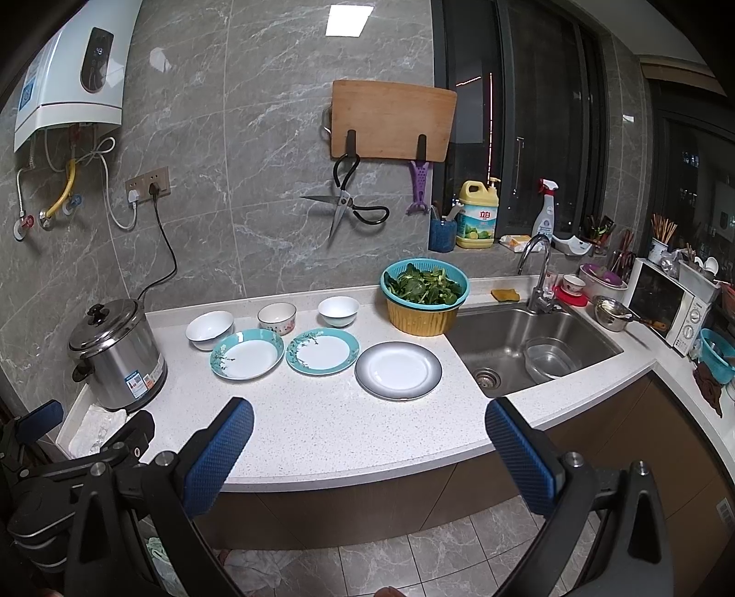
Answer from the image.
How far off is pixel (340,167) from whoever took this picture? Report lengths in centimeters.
72.6 centimeters

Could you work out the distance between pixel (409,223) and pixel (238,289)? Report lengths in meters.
0.607 meters

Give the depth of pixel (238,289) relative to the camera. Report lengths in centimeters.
85.7 centimeters

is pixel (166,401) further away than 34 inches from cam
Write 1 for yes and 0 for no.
0

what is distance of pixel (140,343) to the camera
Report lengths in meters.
0.516 meters

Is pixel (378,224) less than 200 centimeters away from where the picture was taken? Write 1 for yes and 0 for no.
1

